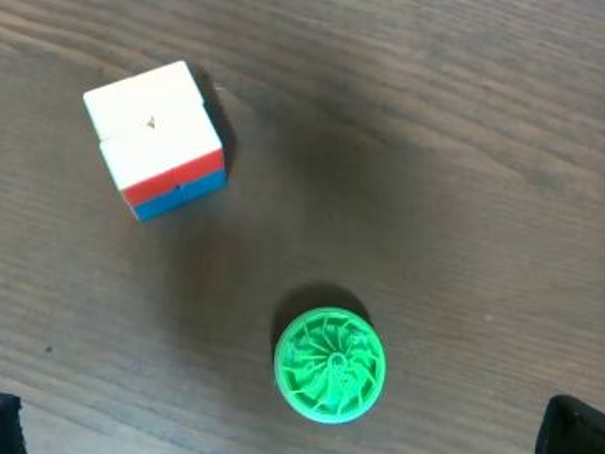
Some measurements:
The lateral shift required before the jaws line up with the colourful cube is 4.9 centimetres to the left.
The vertical component of the colourful cube's offset from the gripper axis, in the wrist image, is 0.4 centimetres up.
Looking down the gripper's axis, the fingertips are behind the colourful cube by 15.9 centimetres.
